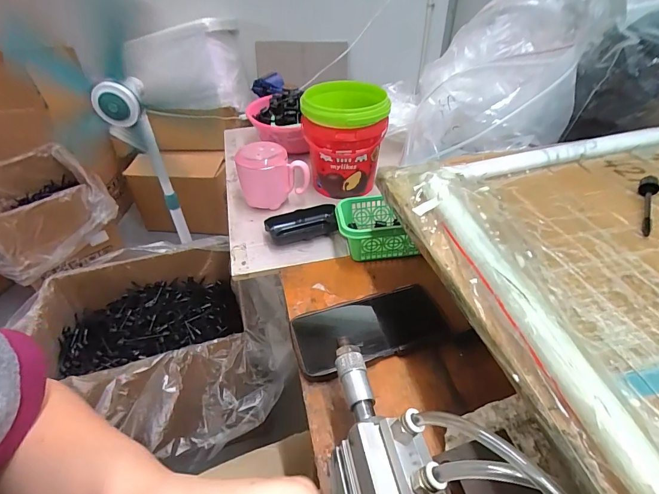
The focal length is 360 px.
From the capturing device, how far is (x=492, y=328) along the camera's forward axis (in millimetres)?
244

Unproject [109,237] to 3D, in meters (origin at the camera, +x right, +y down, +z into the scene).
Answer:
(-0.810, -0.034, 1.343)

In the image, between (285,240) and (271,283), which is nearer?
(285,240)

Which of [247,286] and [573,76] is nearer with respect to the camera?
[573,76]

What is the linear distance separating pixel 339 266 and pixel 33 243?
3.853ft

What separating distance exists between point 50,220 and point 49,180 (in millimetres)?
425

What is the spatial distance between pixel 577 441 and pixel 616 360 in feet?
0.228

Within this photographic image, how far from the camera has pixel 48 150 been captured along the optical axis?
4.571 ft

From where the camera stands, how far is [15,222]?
1108mm

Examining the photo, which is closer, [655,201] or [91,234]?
[655,201]

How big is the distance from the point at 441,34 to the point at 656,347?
1.876 metres

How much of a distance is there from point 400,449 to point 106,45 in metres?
1.213

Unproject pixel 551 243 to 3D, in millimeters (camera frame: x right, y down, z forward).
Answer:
(186, -3, 305)

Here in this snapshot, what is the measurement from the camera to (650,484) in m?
0.159

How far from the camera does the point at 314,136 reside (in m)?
0.537

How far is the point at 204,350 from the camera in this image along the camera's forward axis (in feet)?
2.304

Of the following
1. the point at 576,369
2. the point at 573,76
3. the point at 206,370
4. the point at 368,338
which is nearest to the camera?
the point at 576,369

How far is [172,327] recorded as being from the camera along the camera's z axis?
33.33 inches

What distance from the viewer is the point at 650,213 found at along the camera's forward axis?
327mm

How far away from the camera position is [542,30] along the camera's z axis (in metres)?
0.583

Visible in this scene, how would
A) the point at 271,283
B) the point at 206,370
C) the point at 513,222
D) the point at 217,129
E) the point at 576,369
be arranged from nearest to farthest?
the point at 576,369 → the point at 513,222 → the point at 206,370 → the point at 271,283 → the point at 217,129

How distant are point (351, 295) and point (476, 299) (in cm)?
19.8

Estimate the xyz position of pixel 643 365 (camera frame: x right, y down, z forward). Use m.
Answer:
(0.190, 0.071, 0.220)
